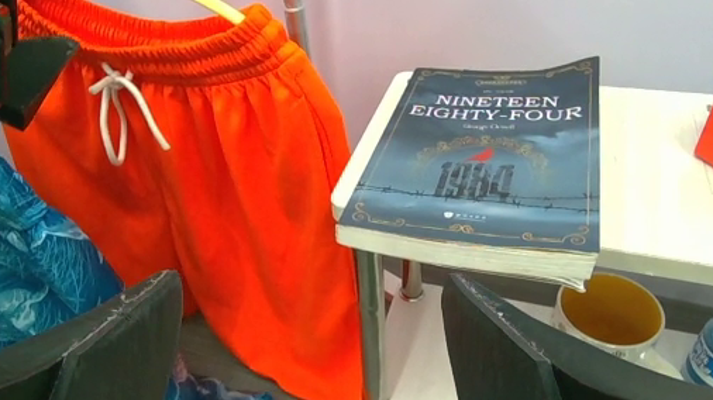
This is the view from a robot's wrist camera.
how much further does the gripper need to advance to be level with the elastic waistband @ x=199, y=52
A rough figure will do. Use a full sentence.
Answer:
Counting only the direction the gripper points, the elastic waistband @ x=199, y=52 is ahead of the jaw tips by 29 cm.
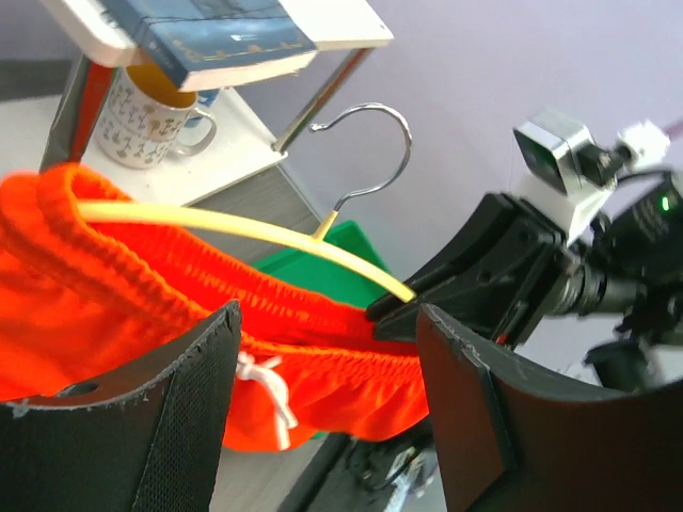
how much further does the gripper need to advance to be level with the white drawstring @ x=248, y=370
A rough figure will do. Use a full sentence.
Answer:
Counting only the direction the gripper points, the white drawstring @ x=248, y=370 is ahead of the jaw tips by 3 cm.
